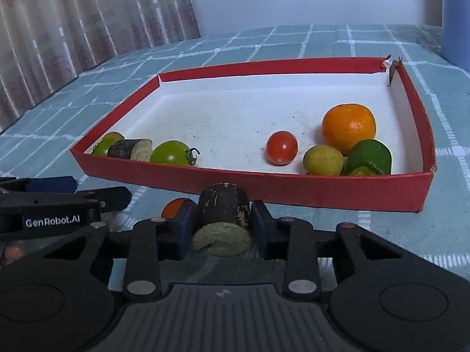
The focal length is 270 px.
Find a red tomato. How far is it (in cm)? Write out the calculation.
Position in the image: (281, 146)
Edge pixels: (281, 130), (281, 165)
Size in the image = 165 - 130 = 35 px
Real size: about 2.5 cm
Depth = focal length * real size / size in the image = 270 * 2.5 / 35 = 19.3 cm
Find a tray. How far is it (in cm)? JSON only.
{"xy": [224, 111], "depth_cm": 29.8}
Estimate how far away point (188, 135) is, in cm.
27.6
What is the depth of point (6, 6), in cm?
68.7
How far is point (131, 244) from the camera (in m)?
0.075
